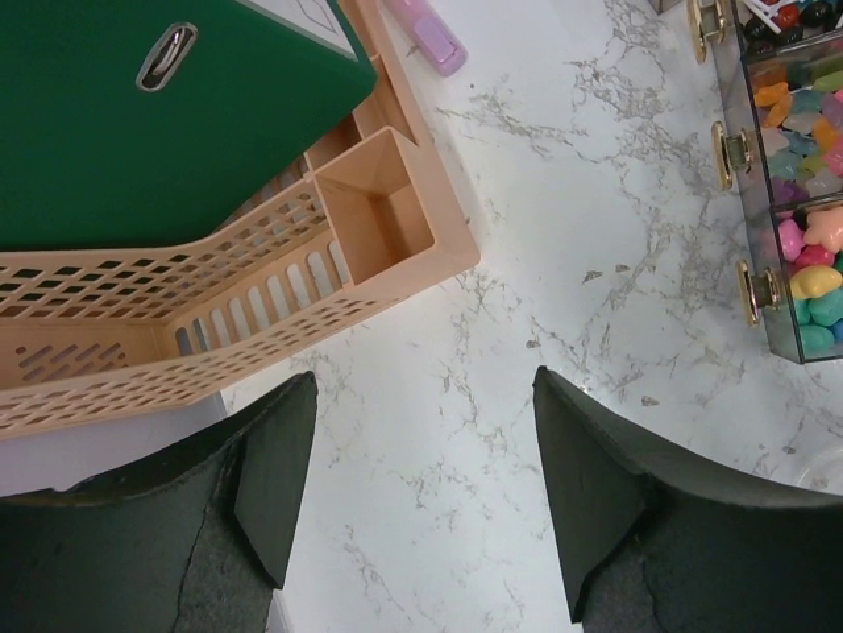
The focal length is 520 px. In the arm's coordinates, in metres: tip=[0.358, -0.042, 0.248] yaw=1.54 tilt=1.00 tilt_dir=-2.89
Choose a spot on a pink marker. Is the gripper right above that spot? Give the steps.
Pink marker: at (414, 23)
Where the gripper would land: (560, 363)
Error right in the picture ≈ -0.098 m
Error up in the picture ≈ 0.260 m
Picture right, in the arm's axes = (cos(yaw), sin(yaw)) = (cos(1.54), sin(1.54)) = (0.031, 1.000)
Picture up, in the arm's axes = (-sin(yaw), cos(yaw)) = (-1.000, 0.031)
Move = error right * picture right + error up * picture up = -0.098 * (0.031, 1.000) + 0.260 * (-1.000, 0.031) = (-0.263, -0.090) m
Goal = tip + move = (0.358, -0.042) + (-0.263, -0.090) = (0.095, -0.132) m
Distance to move = sqrt((-0.263)^2 + (-0.090)^2) = 0.278 m
Lined up (within 0.02 m)? 0.278 >= 0.02, so no
